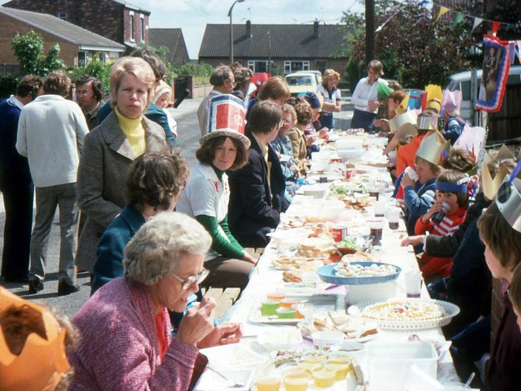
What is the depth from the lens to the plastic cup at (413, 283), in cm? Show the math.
Opposite edges: (413, 269), (413, 297)
Actual size across the line of sight ~ 13.9 cm
Size in pixels = 297 - 269 = 28 px
Focal length ~ 810 px
Depth = focal length * actual size / size in pixels = 810 * 13.9 / 28 = 402.1 cm
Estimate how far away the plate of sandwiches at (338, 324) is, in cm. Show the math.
Opposite edges: (297, 324), (378, 329)
Actual size across the line of sight ~ 36.6 cm
Size in pixels = sqrt((378 - 297)**2 + (329 - 324)**2) = 81 px
Depth = focal length * actual size / size in pixels = 810 * 36.6 / 81 = 366.0 cm
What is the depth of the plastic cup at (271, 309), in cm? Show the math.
Opposite edges: (261, 306), (279, 306)
Actual size across the line of sight ~ 8.9 cm
Size in pixels = 279 - 261 = 18 px
Depth = focal length * actual size / size in pixels = 810 * 8.9 / 18 = 400.5 cm
